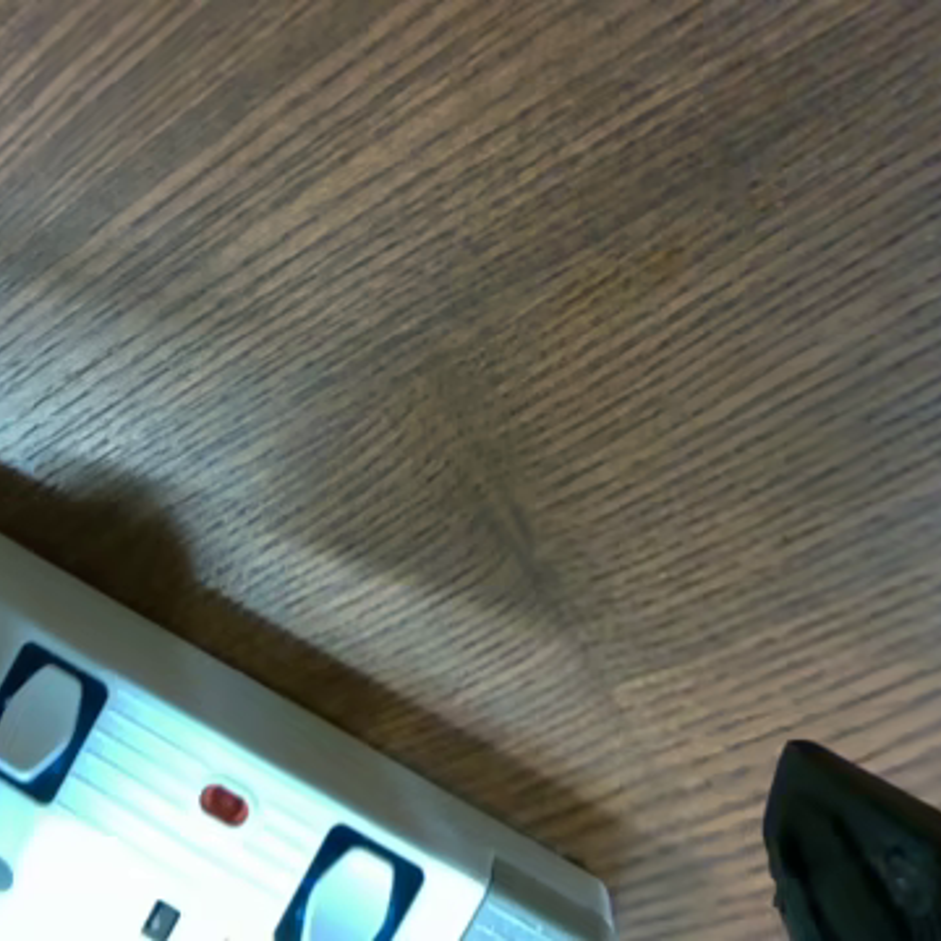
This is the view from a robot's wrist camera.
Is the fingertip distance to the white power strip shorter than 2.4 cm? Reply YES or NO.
NO
